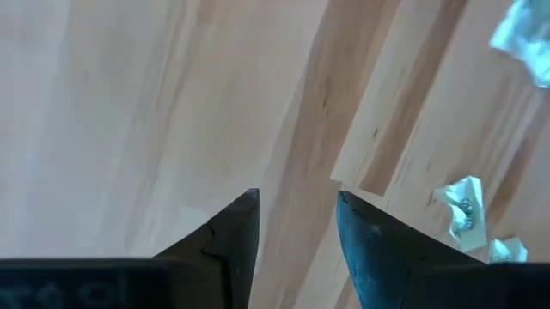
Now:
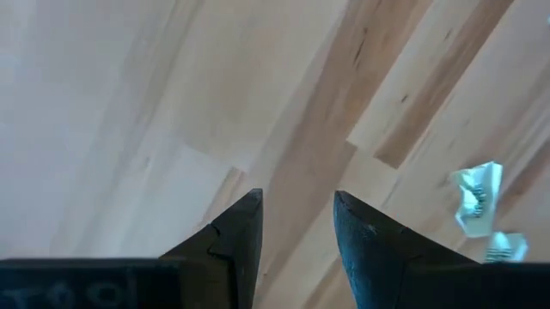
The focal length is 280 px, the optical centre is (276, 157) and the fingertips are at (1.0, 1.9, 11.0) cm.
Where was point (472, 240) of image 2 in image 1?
[470, 251]
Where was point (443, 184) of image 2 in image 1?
[430, 203]
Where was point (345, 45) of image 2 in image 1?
[313, 95]
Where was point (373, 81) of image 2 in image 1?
[344, 121]
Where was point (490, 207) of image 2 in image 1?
[480, 217]
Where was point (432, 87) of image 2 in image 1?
[400, 117]
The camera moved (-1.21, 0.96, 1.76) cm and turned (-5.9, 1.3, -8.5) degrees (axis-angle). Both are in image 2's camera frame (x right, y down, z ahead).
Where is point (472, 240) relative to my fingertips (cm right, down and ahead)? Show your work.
Match in image 1: (470, 251)
Lens distortion: small
Without the rotation = (470, 251) rotated by (5.9, -1.3, 8.5) degrees = (442, 244)
Shift in x = 442 - 472 = -30 px
Pixels from centre = 442 - 276 = 166 px
Depth = (focal length × move right - pixels from centre × move ahead) / shift = (280 × (-1.21) - 166 × 1.76) / (-30) = (-338.8 - 292.16) / (-30) = -630.96 / (-30) = 21.0 cm
Right of the camera ≈ 14.9 cm
Down from the camera ≈ 6.3 cm
Offset = (right, down, depth) - fingertips = (14.9, 6.3, 21.0) - (1.0, 1.9, 11.0) = (13.9, 4.4, 10.0) cm
If I closed now, would that point be between the fingertips? no
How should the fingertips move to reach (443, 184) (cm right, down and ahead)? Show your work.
Match in image 1: (430, 203)
Lens distortion: small
Without the rotation = (430, 203) rotated by (5.9, -1.3, 8.5) degrees = (413, 195)
Shift in x = 413 - 443 = -30 px
Pixels from centre = 413 - 276 = 137 px
Depth = (focal length × move right - pixels from centre × move ahead) / shift = (280 × (-1.21) - 137 × 1.76) / (-30) = (-338.8 - 241.12) / (-30) = -579.92 / (-30) = 19.3 cm
Right of the camera ≈ 11.7 cm
Down from the camera ≈ 1.9 cm
Offset = (right, down, depth) - fingertips = (11.7, 1.9, 19.3) - (1.0, 1.9, 11.0) = (10.7, 0.0, 8.3) cm
If I closed now, would that point be between the fingertips? no
